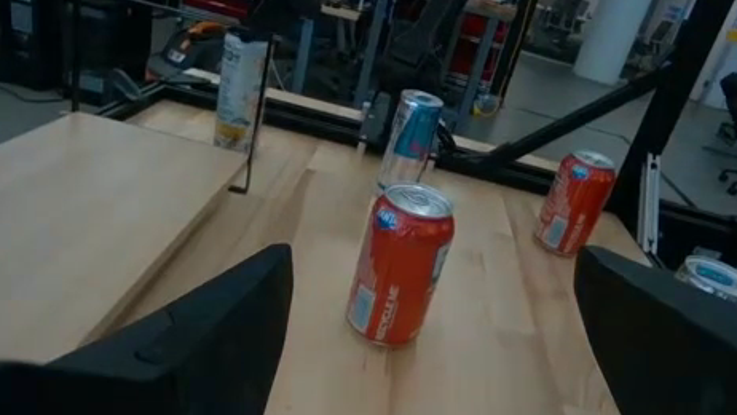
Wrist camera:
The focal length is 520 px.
gripper advance to level with the red can near column 410, row 233 ... 0.236 m.
